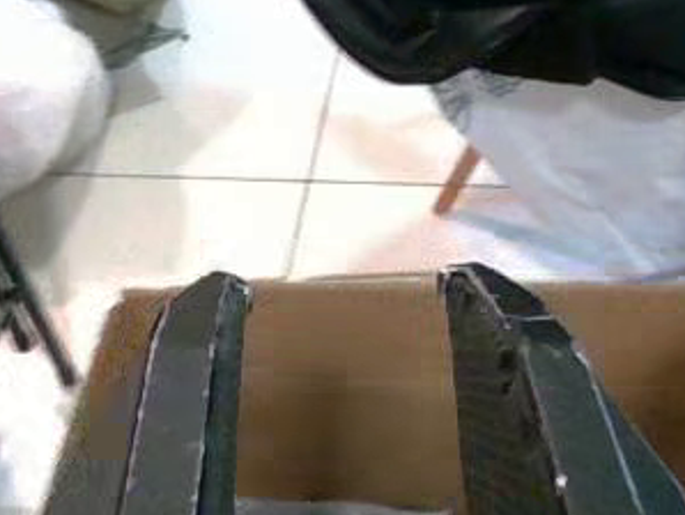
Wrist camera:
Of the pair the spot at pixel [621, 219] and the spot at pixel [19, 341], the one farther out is the spot at pixel [19, 341].
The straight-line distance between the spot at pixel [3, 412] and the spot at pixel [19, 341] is 3.9 inches.
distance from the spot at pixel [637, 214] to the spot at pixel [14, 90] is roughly 28.0 inches
